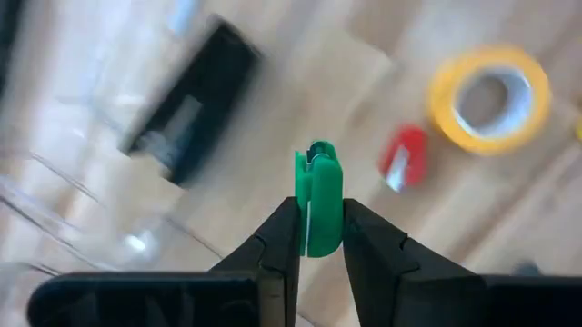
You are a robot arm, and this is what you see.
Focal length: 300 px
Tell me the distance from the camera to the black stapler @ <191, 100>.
8.1 in
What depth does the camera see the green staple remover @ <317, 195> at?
3.7 in
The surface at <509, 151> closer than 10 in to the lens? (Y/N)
Y
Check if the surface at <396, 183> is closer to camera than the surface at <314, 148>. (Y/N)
N
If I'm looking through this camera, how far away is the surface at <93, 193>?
11.0 in
